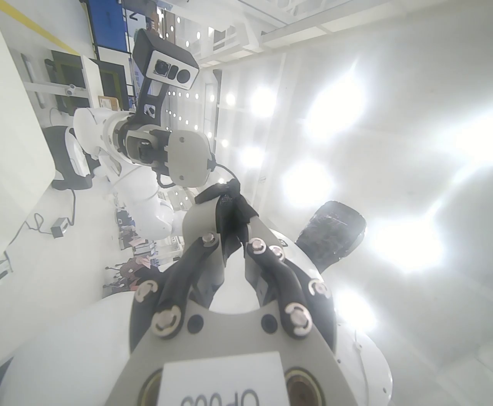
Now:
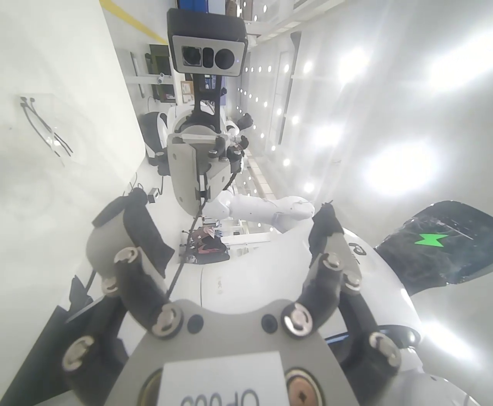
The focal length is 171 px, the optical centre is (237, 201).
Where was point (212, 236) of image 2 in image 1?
[148, 266]
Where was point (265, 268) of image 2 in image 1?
hidden
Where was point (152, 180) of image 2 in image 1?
[58, 209]
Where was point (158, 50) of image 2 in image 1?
[64, 58]
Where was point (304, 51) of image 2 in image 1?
[225, 86]
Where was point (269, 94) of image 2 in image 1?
[199, 118]
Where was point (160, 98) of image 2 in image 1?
[69, 111]
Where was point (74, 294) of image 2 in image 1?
out of view
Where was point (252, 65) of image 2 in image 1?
[180, 90]
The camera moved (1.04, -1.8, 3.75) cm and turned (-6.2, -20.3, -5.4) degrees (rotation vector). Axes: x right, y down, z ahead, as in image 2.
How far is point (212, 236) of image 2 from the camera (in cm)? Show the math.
Same point in image 1: (148, 266)
Lens distortion: small
Without the rotation = (148, 266) rotated by (6.2, 20.3, 5.4) degrees = (213, 235)
Parallax in x = 213 − 212 = 1 px, too small to triangulate
Estimated depth ≈ 423.6 cm
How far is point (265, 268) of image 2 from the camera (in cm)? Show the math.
Same point in image 1: hidden, so can't triangulate
Estimated depth ≈ 39.0 cm
